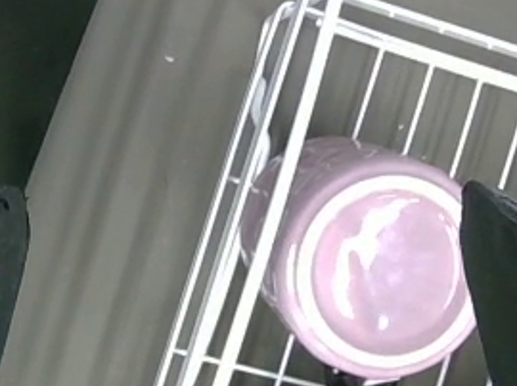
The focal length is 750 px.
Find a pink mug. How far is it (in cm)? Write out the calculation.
Position in the image: (364, 278)
Endpoints: (346, 371), (411, 159)
Size in pixels = √((411 − 346)² + (371 − 159)²) = 222 px
Real size ≈ 8.1 cm
Depth = focal length × real size / size in pixels = 750 × 8.1 / 222 = 27.4 cm
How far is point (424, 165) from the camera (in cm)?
27.8
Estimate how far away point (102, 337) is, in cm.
38.6
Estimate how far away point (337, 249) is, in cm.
27.0
